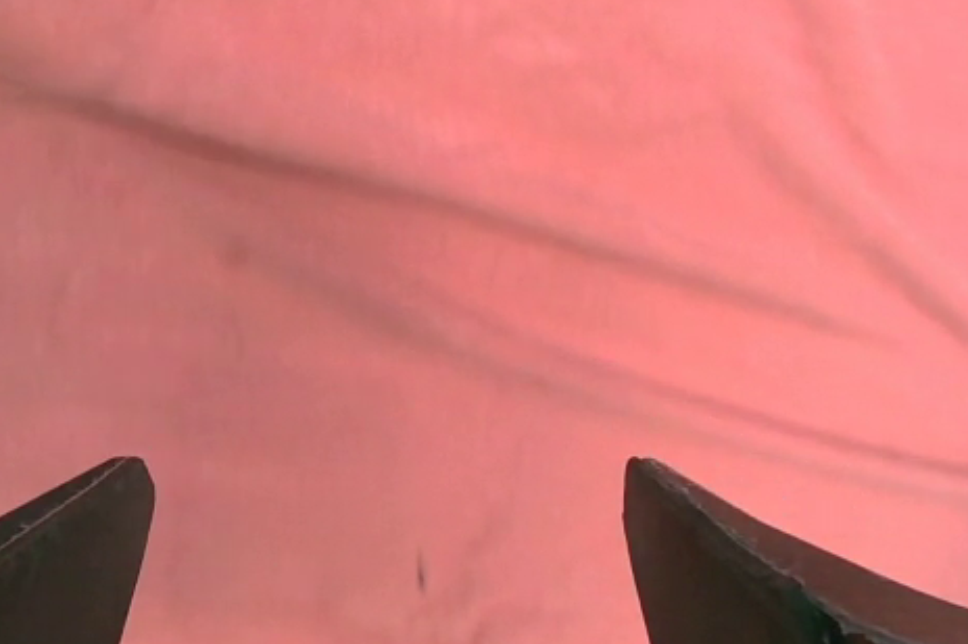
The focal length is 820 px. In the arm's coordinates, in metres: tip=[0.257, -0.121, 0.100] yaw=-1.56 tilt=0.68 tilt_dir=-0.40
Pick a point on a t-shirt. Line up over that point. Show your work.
T-shirt: pixel (376, 182)
Where the gripper would land: (296, 356)
Offset right in the picture: about 0.025 m
Offset up in the picture: about 0.049 m
Picture right, in the arm's axes = (cos(yaw), sin(yaw)) = (cos(-1.56), sin(-1.56)) = (0.011, -1.000)
Picture up, in the arm's axes = (-sin(yaw), cos(yaw)) = (1.000, 0.011)
Move = offset right * picture right + offset up * picture up = 0.025 * (0.011, -1.000) + 0.049 * (1.000, 0.011) = (0.049, -0.024) m
Target = tip + move = (0.257, -0.121) + (0.049, -0.024) = (0.306, -0.145) m
Distance to move = sqrt(0.049^2 + (-0.024)^2) = 0.055 m
Lined up to begin with (within 0.02 m)? 0.055 >= 0.02, so no
